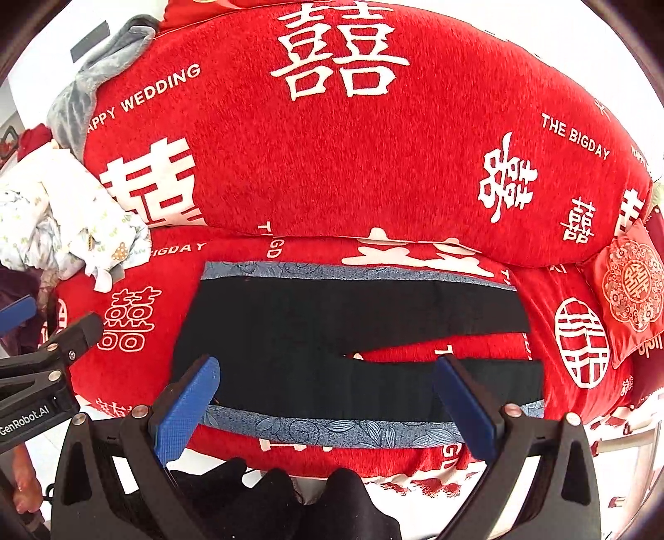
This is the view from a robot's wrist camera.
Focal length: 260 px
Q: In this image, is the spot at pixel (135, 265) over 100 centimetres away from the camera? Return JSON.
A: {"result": false}
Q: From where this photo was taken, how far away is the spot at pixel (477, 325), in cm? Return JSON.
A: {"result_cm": 44.8}
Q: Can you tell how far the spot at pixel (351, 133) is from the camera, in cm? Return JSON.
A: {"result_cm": 40.4}
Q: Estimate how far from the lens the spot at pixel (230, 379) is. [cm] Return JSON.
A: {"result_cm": 38.8}
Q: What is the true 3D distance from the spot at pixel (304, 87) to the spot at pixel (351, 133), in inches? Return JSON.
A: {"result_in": 4.9}
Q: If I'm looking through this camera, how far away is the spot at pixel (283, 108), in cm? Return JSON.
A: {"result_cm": 38.9}
